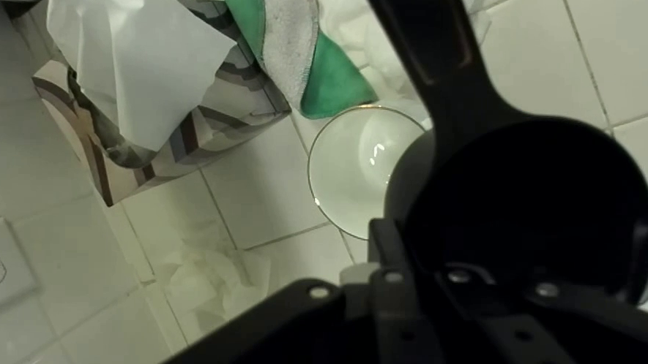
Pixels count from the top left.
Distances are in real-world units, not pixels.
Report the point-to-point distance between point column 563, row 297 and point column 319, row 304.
5.3 centimetres

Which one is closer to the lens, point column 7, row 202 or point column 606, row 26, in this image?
point column 606, row 26

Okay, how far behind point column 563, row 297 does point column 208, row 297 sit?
41.4 centimetres

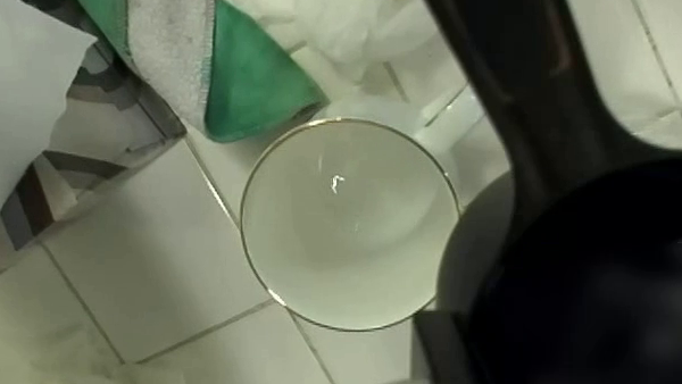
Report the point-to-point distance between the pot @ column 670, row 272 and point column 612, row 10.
24.4 centimetres

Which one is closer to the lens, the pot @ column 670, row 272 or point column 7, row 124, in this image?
the pot @ column 670, row 272

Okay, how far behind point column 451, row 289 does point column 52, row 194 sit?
15.3 centimetres

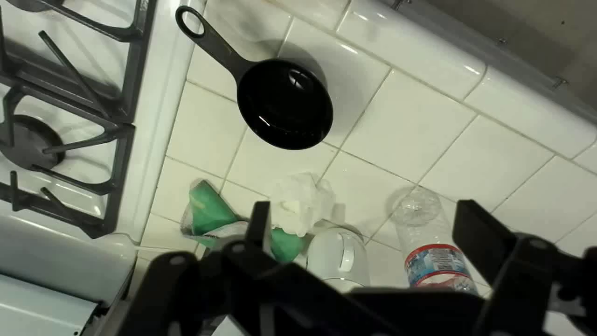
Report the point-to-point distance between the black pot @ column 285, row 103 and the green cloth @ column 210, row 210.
20.7 centimetres

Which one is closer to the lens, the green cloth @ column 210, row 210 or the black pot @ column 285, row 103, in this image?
the black pot

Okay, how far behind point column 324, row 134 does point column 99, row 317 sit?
16.0 centimetres

